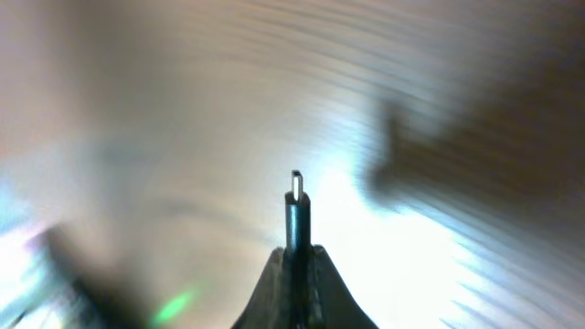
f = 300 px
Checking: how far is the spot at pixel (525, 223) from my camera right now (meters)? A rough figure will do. 0.08
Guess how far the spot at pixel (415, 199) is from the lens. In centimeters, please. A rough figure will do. 10
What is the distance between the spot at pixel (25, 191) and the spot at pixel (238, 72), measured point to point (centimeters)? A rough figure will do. 34
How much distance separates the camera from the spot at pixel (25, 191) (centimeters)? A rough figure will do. 32
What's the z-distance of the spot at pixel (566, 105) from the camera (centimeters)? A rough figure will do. 7
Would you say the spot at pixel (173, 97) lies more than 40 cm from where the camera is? no
